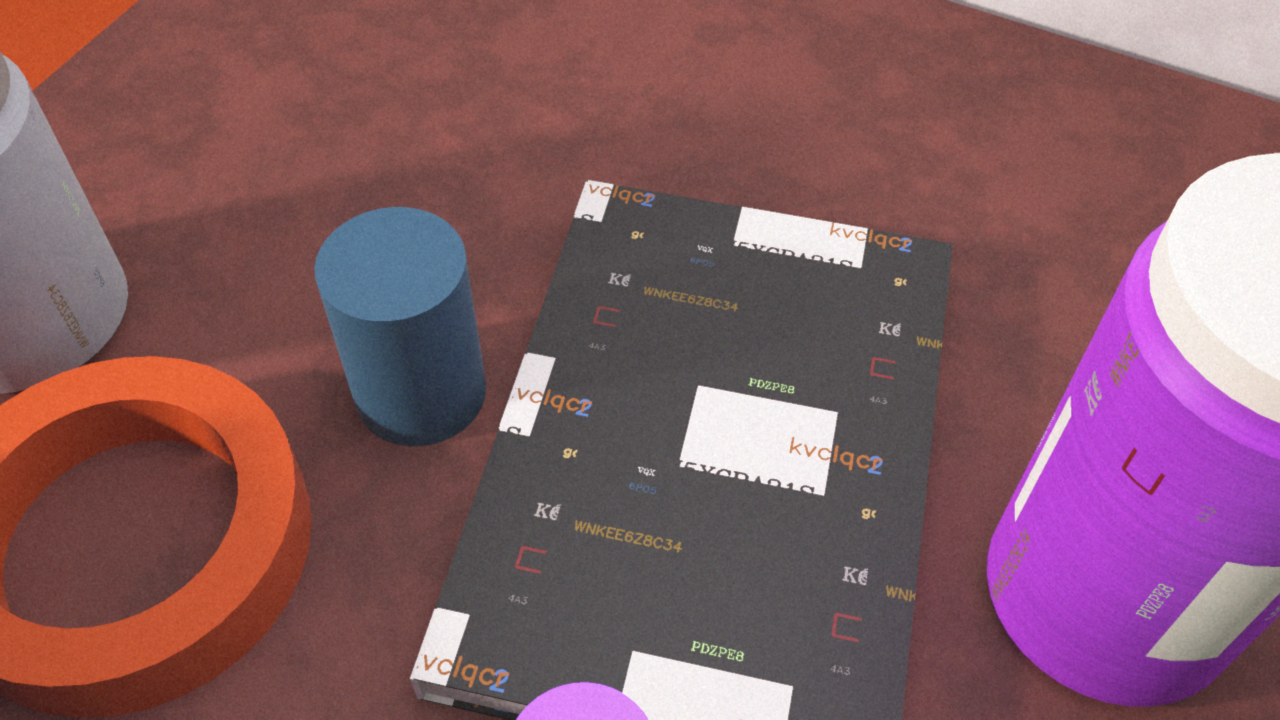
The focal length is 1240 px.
### What is the distance between the book at x=704, y=472 and the cylinder at x=404, y=323, measured point to point in millimetres?
101 mm

### What is the distance between the spot at pixel x=973, y=446 and the spot at pixel x=820, y=101, measured point to point in millimetres?
168 mm

### What is the distance between the spot at pixel x=1039, y=385 and the spot at pixel x=48, y=177, measured point to point in millimetres?
323 mm

### What is the distance between the spot at pixel x=709, y=465 and the spot at pixel x=839, y=364, measured point to point in millimetres?
58 mm

### Report the depth value at the book at x=704, y=472. (Unit: millimetres)
379 mm

### Depth-wise, which is further back, the spot at pixel x=973, y=446 or the cylinder at x=404, y=323?
the spot at pixel x=973, y=446

